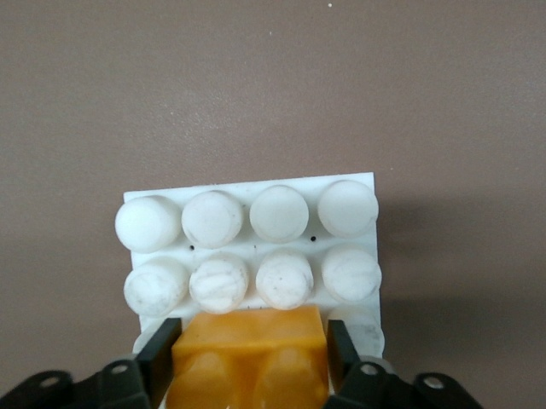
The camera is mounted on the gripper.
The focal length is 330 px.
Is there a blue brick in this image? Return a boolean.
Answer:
False
How far does the camera sit from the block at (249, 354)? [millimeters] No need to be exact.
Answer:
128
Please determine how far apart the point at (193, 233) and the point at (156, 342) are. [millimeters] No need to be exact.
Answer:
49
